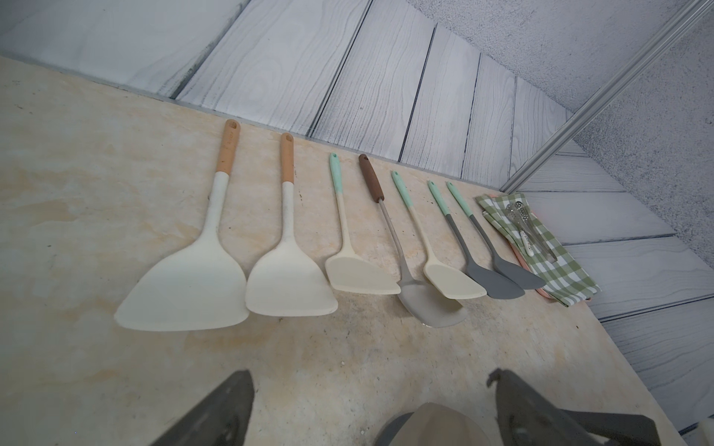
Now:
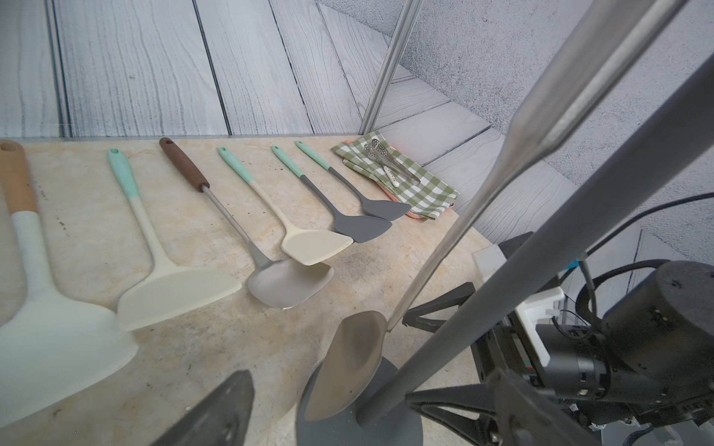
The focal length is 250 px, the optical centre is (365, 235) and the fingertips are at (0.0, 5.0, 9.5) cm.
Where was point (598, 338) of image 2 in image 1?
out of view
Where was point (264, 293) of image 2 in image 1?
[410, 304]
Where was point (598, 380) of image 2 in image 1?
out of view
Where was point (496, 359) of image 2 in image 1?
out of view
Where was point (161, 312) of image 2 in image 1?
[350, 285]
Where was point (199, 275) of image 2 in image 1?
[369, 267]
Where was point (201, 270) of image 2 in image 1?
[370, 264]
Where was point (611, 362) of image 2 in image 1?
out of view
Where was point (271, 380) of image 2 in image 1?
[396, 377]
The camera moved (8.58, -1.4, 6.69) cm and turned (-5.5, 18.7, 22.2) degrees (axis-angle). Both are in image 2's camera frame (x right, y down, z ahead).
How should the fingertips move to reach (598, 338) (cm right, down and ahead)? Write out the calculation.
Match in image 1: out of view, so can't triangulate
Depth ≈ 20.0 cm
Right of the camera ≈ 18.7 cm
Down from the camera ≈ 7.7 cm
From the fingertips = (right, down, depth) - fingertips = (18.7, 7.7, 20.0) - (0.0, 5.0, 9.5) = (18.7, 2.7, 10.5) cm
Between the fingers? no
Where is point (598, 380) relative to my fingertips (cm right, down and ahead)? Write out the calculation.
Match in image 1: out of view, so can't triangulate
Depth ≈ 19.5 cm
Right of the camera ≈ 18.3 cm
Down from the camera ≈ 10.5 cm
From the fingertips = (right, down, depth) - fingertips = (18.3, 10.5, 19.5) - (0.0, 5.0, 9.5) = (18.3, 5.5, 10.0) cm
Between the fingers? no
